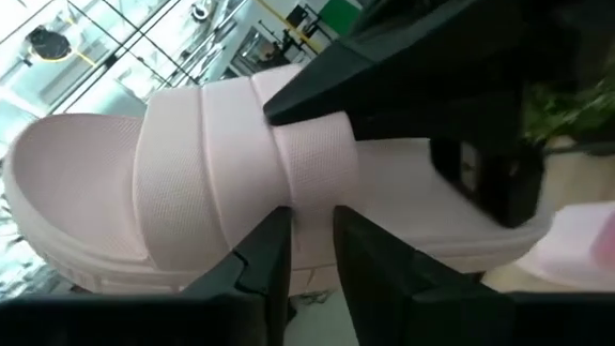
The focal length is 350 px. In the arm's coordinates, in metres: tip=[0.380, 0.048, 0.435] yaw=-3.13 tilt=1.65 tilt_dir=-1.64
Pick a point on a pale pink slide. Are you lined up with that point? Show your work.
Pale pink slide: pixel (140, 194)
Going straight down, the gripper lands at: (307, 217)
Error right in the image ≈ -0.028 m
Error up in the image ≈ -0.007 m, ignoring height (the point only appears above the landing spot because of the viewpoint)
Image right, in the arm's axes = (cos(yaw), sin(yaw)) = (cos(-3.13), sin(-3.13)) = (-1.000, -0.012)
Image up, in the arm's axes = (-sin(yaw), cos(yaw)) = (0.012, -1.000)
Move = error right × image right + error up × image up = -0.028 × (-1.000, -0.012) + (-0.007) × (0.012, -1.000) = (0.028, 0.007) m
New position = tip + move = (0.380, 0.048) + (0.028, 0.007) = (0.408, 0.055) m
Distance to move = √(0.028² + 0.007²) = 0.029 m
Lined up (within 0.02 m)? 0.029 ≥ 0.02, so no
